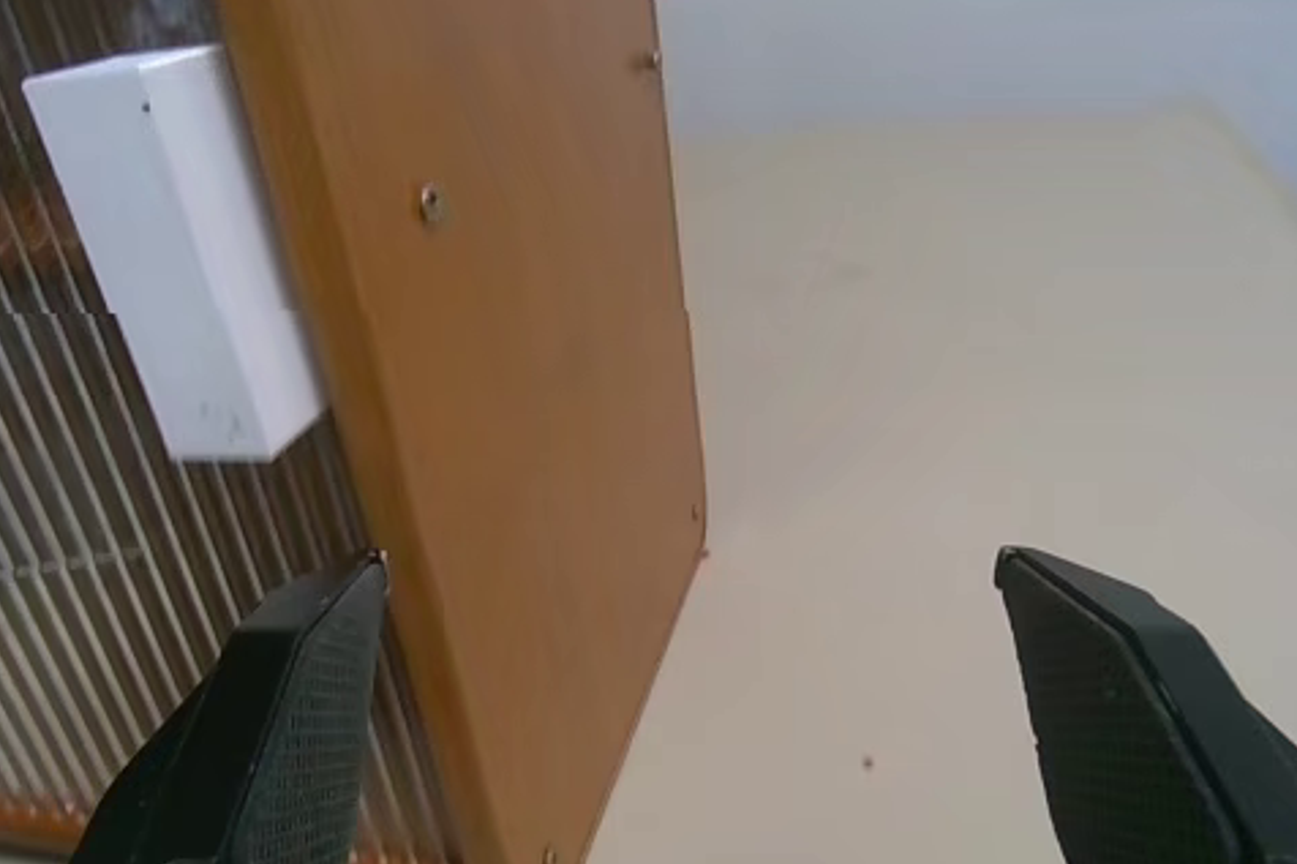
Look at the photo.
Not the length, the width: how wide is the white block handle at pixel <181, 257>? My estimate is 1.0 inches.
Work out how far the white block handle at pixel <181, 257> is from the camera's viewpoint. About 5.4 inches from the camera.
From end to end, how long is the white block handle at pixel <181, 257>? around 2.1 inches
